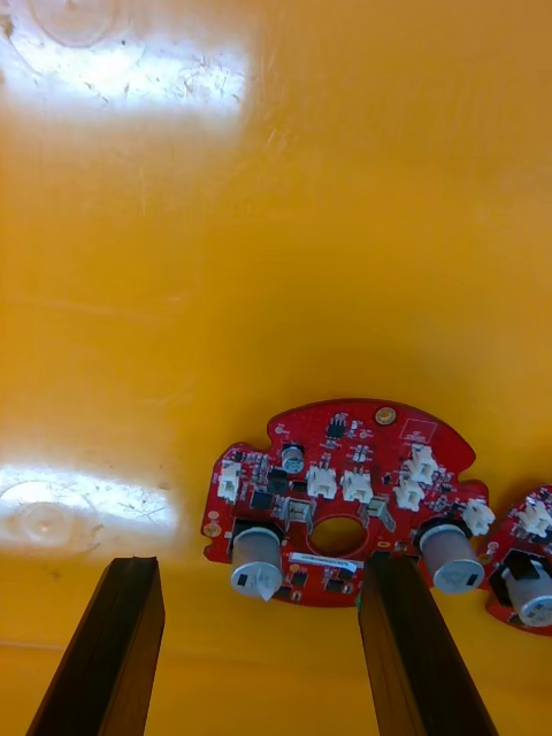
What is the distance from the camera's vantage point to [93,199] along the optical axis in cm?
12.4

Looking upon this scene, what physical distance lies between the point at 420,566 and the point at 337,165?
13.7cm

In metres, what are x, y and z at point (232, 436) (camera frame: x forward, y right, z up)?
(0.147, -0.010, -0.026)

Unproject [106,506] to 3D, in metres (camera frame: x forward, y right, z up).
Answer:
(0.153, -0.054, -0.051)

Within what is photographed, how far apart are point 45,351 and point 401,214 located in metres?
0.113

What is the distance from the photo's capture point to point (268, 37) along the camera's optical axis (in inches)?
4.50

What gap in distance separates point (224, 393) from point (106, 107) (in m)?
0.086

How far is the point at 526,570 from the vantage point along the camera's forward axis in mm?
153

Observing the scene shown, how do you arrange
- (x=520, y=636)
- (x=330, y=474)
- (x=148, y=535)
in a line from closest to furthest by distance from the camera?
1. (x=330, y=474)
2. (x=148, y=535)
3. (x=520, y=636)

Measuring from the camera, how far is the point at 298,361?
14.1 cm

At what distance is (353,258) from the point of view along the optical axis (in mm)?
132

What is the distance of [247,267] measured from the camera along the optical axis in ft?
0.431

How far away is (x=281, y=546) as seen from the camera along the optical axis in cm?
15.4

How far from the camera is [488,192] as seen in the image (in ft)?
0.421

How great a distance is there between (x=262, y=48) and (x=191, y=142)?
2.9cm

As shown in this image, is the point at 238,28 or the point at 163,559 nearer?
the point at 238,28

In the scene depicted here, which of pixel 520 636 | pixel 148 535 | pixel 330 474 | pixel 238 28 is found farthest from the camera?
pixel 520 636

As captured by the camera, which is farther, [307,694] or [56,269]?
[307,694]

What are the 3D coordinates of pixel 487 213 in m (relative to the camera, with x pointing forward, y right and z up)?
(0.130, 0.064, 0.042)

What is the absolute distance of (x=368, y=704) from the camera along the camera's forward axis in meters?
0.173

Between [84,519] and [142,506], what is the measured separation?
0.021 meters

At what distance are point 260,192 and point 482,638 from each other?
189 mm

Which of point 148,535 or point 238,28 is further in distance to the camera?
point 148,535
